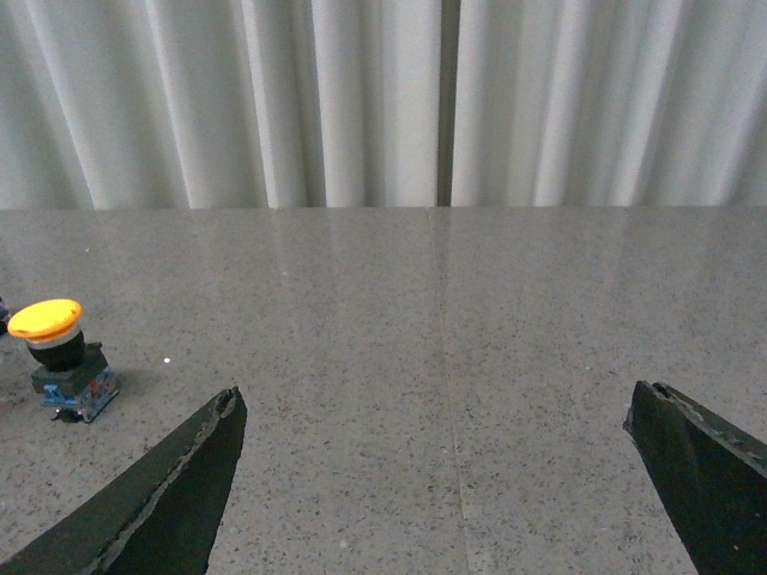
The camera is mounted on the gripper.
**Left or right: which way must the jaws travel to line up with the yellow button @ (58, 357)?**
Left, judging by the image.

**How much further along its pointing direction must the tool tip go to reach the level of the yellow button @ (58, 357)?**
Something like 156 mm.

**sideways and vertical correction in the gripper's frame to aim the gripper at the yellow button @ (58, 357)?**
Move 210 mm to the left and 111 mm down.

